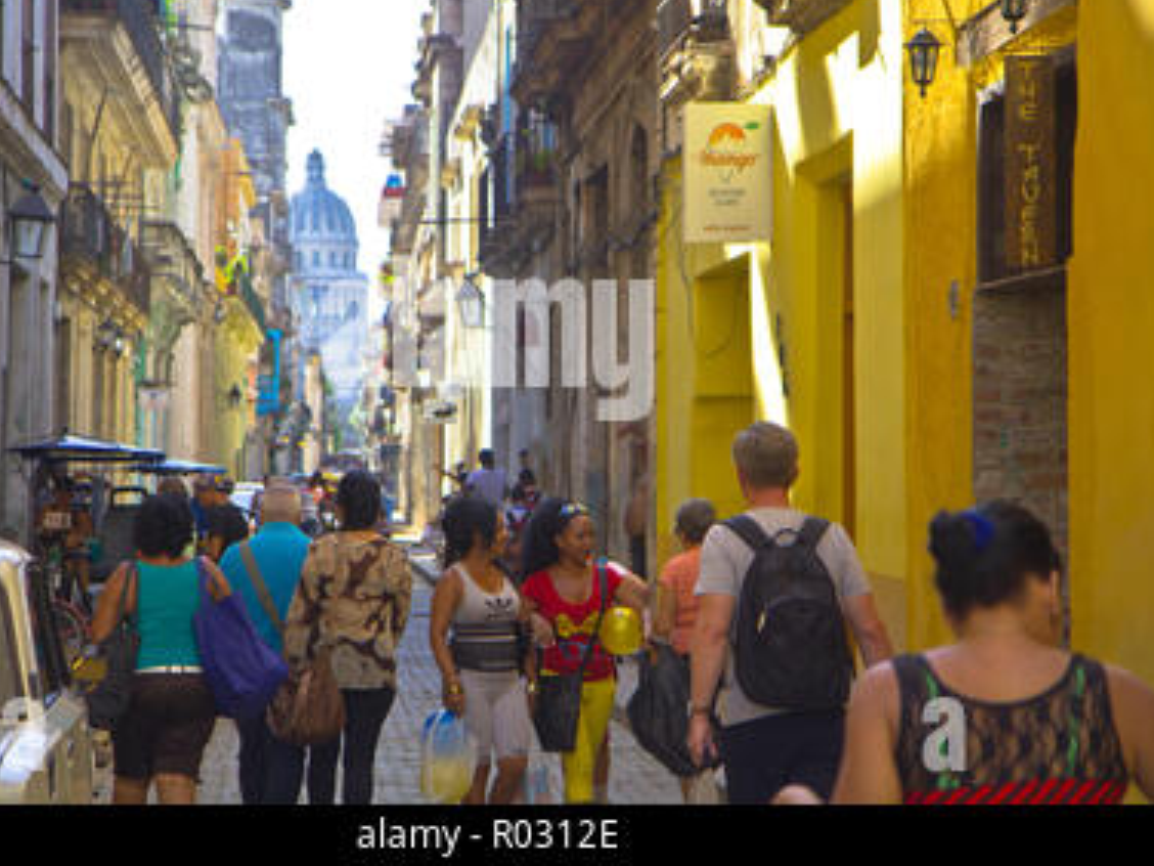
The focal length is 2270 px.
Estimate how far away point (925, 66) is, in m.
12.297
